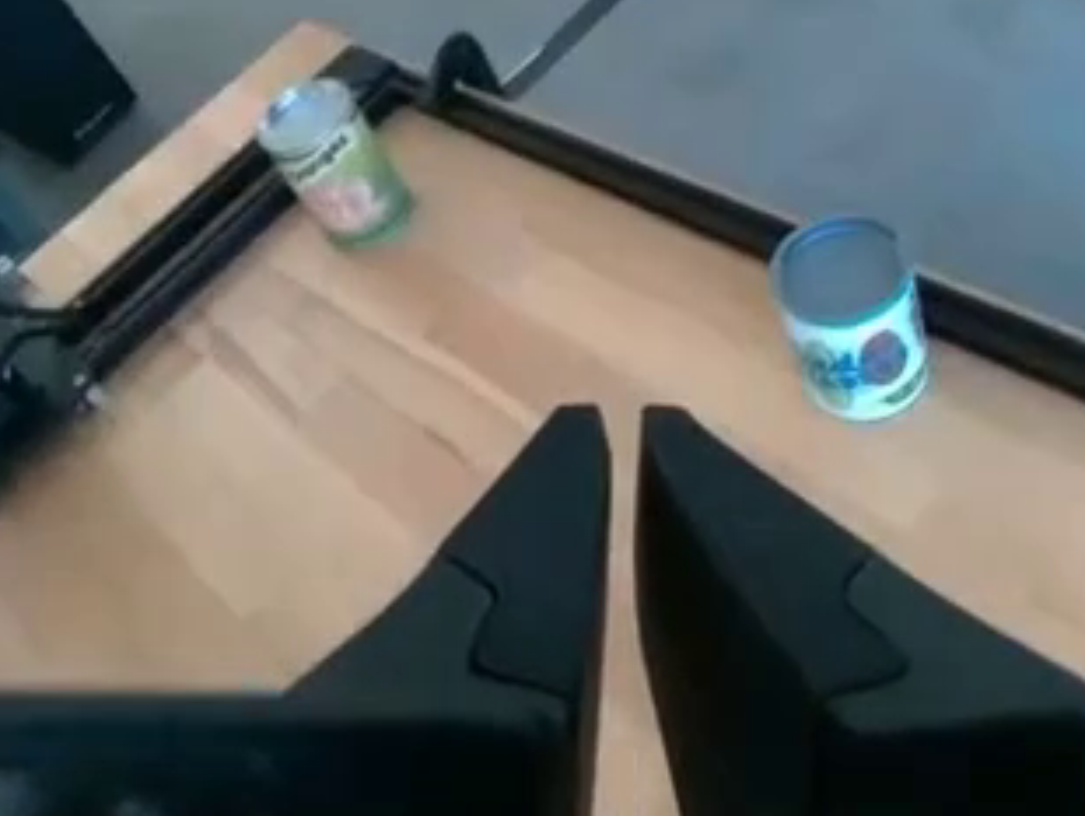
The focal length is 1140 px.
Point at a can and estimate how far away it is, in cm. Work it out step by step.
Position in the image: (845, 285)
Edges: (824, 223), (888, 416)
Size in the image = √((888 − 824)² + (416 − 223)²) = 203 px
True size ≈ 10.0 cm
Distance = focal length × true size / size in the image = 1140 × 10.0 / 203 = 56.2 cm
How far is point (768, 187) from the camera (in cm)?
187.2
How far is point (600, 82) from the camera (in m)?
2.211
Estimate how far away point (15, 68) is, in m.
2.586
